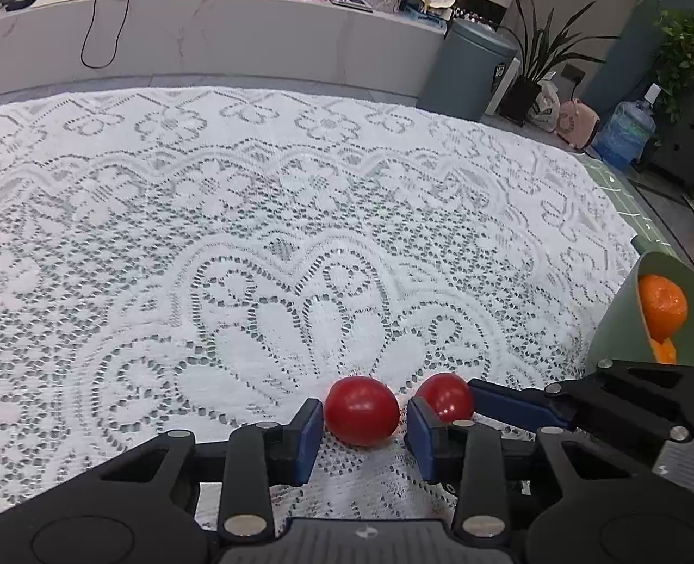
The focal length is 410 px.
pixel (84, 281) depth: 18.6 cm
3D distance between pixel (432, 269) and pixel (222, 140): 18.8 cm
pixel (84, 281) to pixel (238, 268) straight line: 8.8 cm
